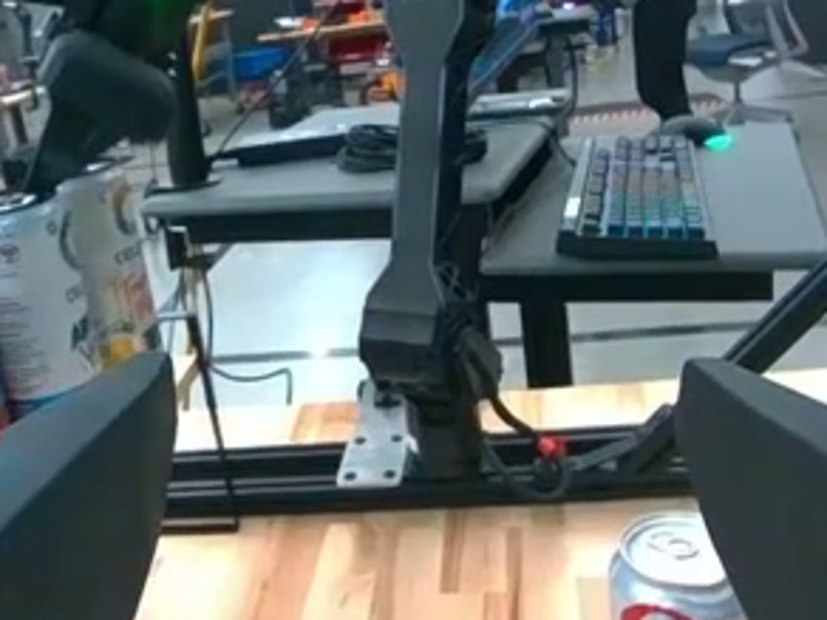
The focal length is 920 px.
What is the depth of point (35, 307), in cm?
49.5
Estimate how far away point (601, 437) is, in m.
0.70
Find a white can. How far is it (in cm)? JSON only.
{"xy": [12, 225], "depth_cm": 48.4}
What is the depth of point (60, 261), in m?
0.50
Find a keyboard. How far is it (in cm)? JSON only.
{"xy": [635, 208], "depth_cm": 100.9}
